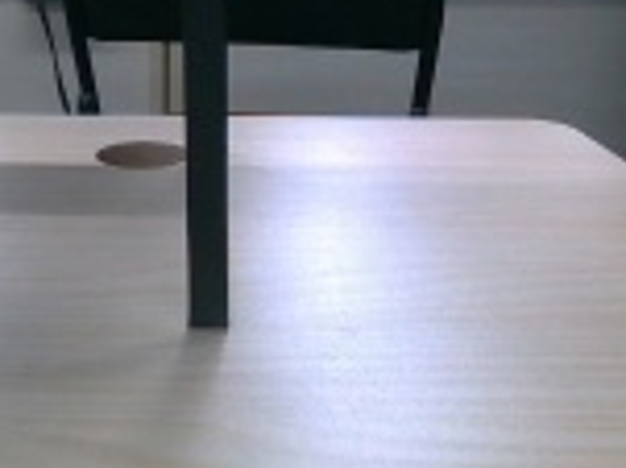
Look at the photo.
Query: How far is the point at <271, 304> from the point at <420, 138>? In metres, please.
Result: 0.247 m
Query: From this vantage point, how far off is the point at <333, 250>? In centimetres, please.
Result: 35.5 cm
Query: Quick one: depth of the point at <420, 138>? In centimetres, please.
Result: 52.7 cm
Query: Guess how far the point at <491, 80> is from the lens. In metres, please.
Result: 1.580 m
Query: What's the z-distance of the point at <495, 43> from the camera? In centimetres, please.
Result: 155.9 cm
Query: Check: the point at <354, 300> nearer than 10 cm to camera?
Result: no
